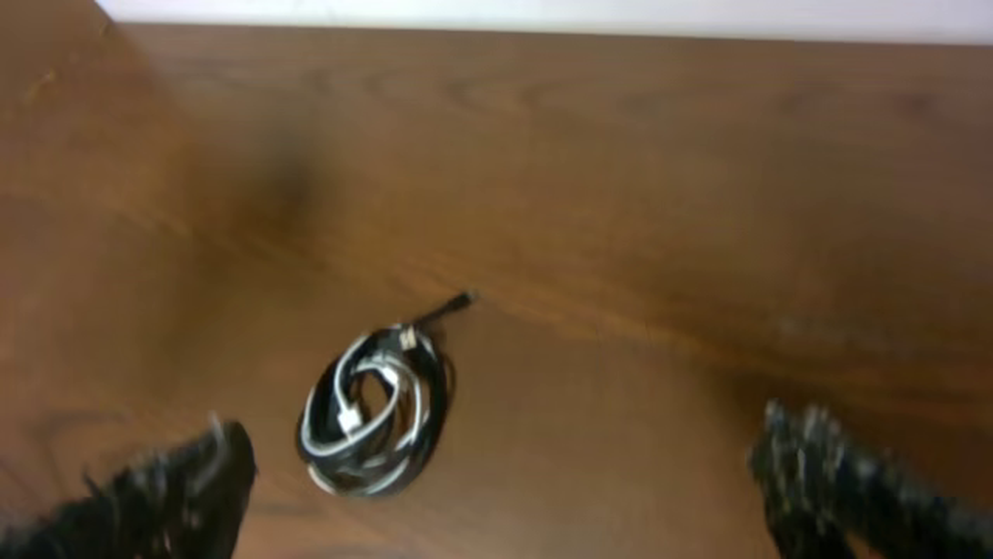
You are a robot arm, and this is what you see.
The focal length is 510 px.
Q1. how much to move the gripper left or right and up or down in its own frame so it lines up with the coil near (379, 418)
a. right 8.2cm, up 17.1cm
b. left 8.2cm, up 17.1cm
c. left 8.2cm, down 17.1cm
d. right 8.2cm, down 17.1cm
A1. c

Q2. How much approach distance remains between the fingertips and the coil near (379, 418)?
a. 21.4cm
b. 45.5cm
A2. a

